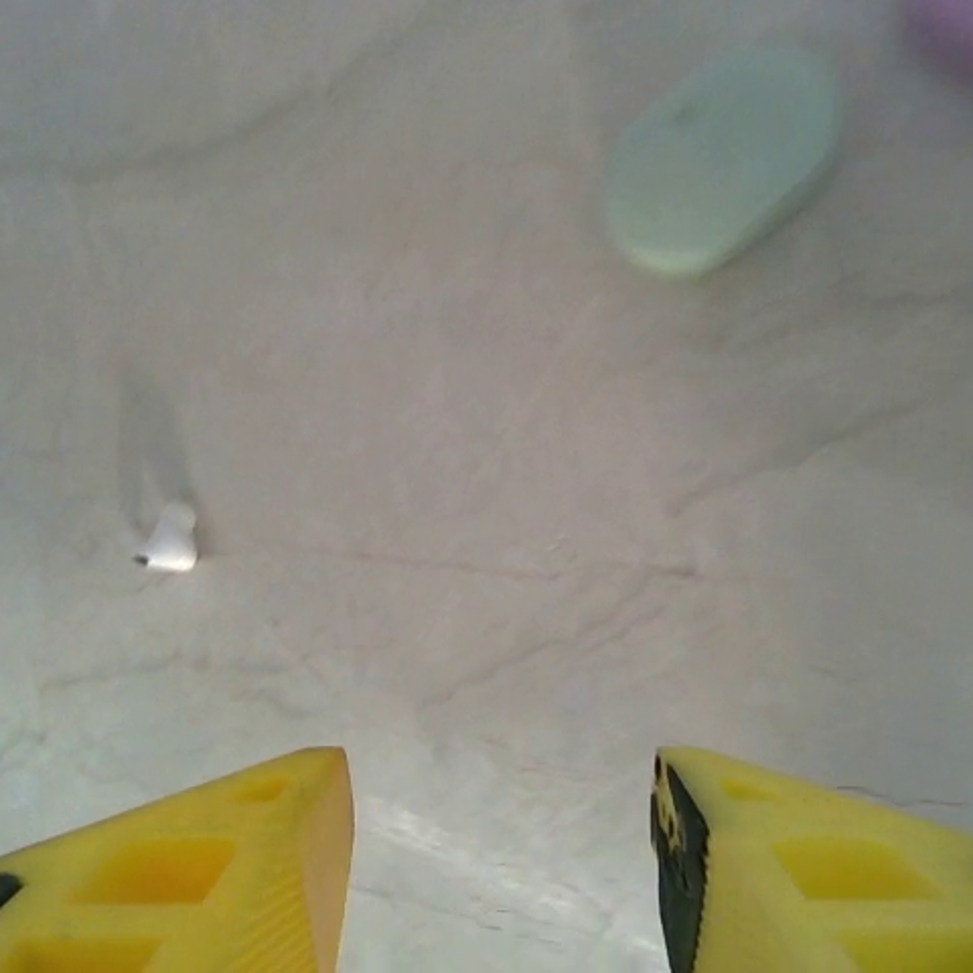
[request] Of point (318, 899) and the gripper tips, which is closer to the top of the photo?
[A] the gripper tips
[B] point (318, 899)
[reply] A
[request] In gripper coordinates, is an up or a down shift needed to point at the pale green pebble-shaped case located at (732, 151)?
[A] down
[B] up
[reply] B
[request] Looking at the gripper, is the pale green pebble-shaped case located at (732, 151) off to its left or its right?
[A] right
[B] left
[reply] A
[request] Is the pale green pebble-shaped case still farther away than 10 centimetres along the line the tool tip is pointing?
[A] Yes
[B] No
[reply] A
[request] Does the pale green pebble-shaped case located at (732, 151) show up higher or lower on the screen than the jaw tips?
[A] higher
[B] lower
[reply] A
